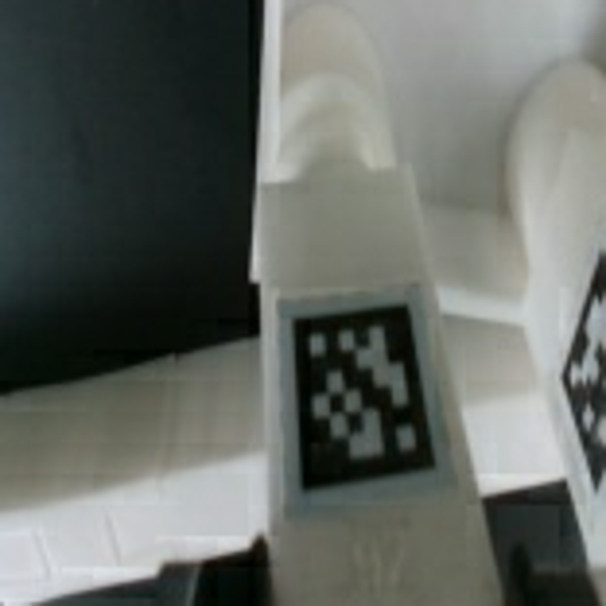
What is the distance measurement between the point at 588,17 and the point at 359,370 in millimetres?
109

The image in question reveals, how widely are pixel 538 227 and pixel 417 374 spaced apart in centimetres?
7.7

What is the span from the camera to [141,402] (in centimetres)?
18.7

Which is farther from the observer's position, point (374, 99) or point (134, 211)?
point (134, 211)

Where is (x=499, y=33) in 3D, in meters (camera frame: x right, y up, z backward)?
(0.052, 0.040, -0.158)

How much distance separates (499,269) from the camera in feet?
0.521

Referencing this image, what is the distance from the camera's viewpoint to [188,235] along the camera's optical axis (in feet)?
0.591

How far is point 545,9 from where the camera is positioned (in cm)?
15.6

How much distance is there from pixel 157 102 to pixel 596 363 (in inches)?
4.51

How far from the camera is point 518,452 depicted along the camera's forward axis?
0.546 feet

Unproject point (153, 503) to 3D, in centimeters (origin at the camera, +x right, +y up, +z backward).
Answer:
(-4.1, -3.1, -17.3)

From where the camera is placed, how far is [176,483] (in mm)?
171

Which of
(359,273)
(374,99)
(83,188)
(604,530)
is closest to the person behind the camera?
(359,273)

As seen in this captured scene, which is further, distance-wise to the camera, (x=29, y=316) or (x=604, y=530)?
(x=29, y=316)

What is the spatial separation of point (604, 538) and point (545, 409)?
0.050 meters

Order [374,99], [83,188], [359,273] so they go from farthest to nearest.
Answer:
[83,188]
[374,99]
[359,273]

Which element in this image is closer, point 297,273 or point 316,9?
point 297,273

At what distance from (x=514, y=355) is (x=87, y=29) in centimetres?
12.2

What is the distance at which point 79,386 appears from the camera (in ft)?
0.641

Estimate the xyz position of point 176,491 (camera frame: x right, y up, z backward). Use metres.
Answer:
(-0.034, -0.029, -0.172)

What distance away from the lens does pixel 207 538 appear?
0.584 ft

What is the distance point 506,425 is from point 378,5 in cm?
7.2

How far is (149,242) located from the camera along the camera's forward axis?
0.181 metres
